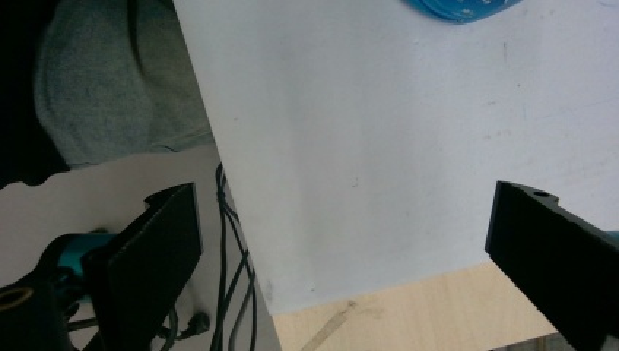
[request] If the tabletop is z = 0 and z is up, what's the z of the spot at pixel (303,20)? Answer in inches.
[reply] 0.0
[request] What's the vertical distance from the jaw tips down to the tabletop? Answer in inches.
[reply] 5.4
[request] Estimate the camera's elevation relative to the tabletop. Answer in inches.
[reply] 9.7
